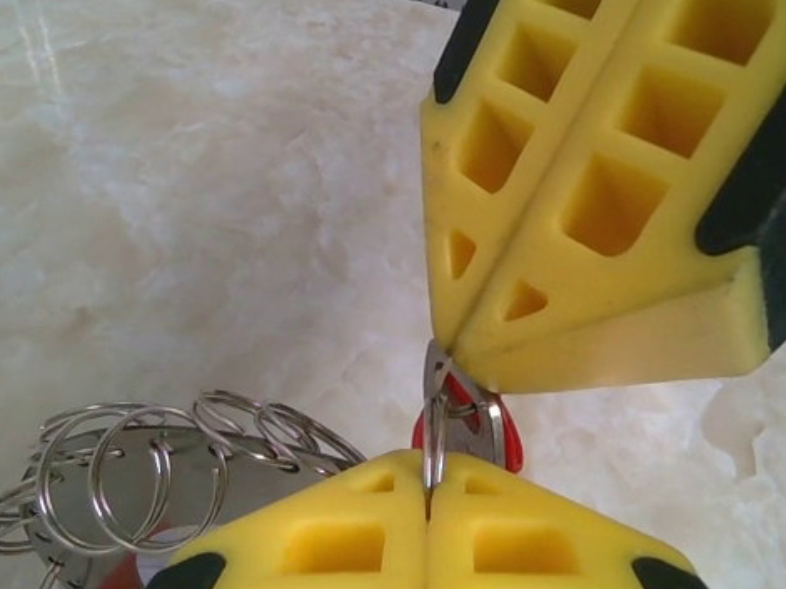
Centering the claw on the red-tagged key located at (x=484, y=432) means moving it 0.008 meters to the right and 0.006 meters up.
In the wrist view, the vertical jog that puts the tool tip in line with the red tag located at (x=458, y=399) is 0.010 meters up.
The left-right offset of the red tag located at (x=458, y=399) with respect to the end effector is 0.004 meters to the right.
